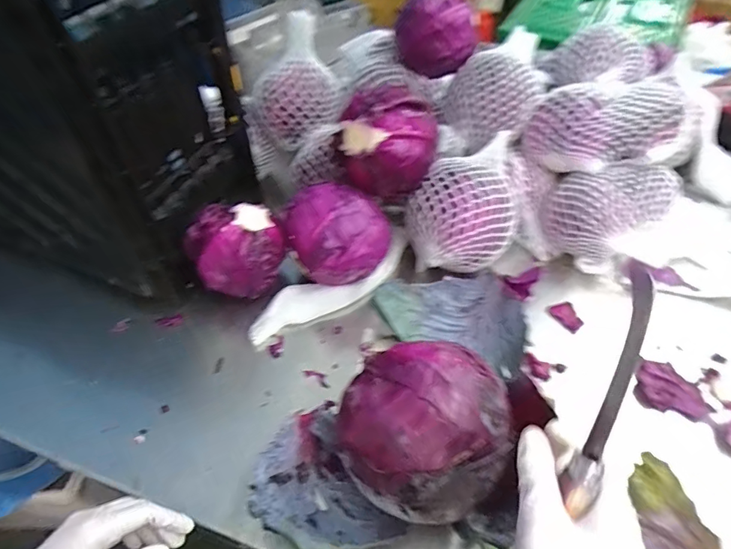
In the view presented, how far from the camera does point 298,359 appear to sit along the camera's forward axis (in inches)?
21.07

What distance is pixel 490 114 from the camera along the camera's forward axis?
1.960 feet

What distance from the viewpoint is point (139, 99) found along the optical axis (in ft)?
1.477

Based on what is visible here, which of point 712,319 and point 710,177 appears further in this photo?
point 710,177

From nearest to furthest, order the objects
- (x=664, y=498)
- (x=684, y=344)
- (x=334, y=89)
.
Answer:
(x=664, y=498) < (x=684, y=344) < (x=334, y=89)

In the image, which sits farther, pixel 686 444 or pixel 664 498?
pixel 686 444

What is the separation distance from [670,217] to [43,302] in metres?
0.917

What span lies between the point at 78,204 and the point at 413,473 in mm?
464

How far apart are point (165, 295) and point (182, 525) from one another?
28.8 cm

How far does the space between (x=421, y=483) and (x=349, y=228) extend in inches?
10.97

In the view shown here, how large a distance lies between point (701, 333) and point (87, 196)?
729 mm

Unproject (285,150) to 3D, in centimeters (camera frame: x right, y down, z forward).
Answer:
(-12.6, -19.6, 72.1)

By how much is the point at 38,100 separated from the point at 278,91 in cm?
31.8

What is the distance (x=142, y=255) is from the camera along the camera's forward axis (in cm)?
56.8

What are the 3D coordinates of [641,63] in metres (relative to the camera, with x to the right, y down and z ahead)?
(0.399, -0.304, 0.660)

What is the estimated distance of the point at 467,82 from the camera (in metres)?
0.606

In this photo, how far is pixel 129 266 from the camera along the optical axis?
58.8cm

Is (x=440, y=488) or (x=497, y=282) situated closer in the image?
(x=440, y=488)

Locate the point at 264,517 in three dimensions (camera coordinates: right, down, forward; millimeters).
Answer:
(-80, 193, 363)

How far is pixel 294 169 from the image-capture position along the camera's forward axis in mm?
668

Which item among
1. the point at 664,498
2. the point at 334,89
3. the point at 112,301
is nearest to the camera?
the point at 664,498

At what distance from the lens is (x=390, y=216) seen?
696mm

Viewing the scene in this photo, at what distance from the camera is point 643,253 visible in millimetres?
617
